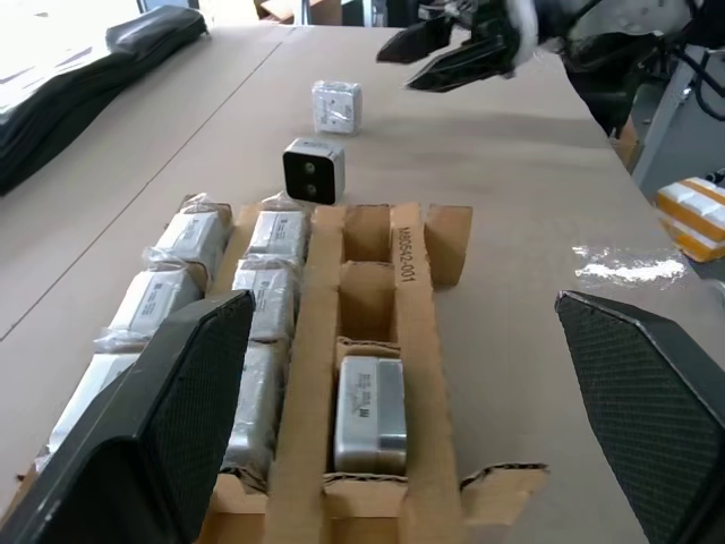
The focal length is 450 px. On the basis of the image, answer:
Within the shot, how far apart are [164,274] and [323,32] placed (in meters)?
0.61

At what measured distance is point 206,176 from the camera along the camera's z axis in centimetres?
35.8

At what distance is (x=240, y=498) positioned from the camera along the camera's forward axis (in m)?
0.14

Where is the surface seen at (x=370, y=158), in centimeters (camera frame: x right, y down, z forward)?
(0.6, -9.8, 37.7)

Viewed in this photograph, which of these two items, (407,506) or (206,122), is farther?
(206,122)

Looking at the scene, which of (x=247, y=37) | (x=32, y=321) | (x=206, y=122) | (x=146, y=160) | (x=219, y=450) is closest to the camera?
(x=219, y=450)

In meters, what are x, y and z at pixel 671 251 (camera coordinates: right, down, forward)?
(0.202, -0.015, 0.287)

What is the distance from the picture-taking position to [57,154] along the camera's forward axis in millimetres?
384

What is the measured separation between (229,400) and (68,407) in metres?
0.10

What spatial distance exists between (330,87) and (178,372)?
0.37 m

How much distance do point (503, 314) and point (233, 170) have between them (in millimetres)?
244

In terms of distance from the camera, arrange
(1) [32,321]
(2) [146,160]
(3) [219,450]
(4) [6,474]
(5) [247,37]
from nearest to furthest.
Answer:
(3) [219,450]
(4) [6,474]
(1) [32,321]
(2) [146,160]
(5) [247,37]

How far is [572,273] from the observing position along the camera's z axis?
270 mm

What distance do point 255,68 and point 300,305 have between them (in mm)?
459

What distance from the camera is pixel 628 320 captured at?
7.7 centimetres

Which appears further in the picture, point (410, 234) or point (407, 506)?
point (410, 234)

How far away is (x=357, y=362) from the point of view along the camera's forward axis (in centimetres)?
16.0

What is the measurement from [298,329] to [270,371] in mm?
31

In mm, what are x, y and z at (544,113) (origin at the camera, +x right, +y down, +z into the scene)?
(180, -160, 439)

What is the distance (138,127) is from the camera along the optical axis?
42.4cm

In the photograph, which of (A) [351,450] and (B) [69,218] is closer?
(A) [351,450]

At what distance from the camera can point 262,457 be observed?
0.14 m

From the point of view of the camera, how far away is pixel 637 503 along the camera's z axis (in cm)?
7.3
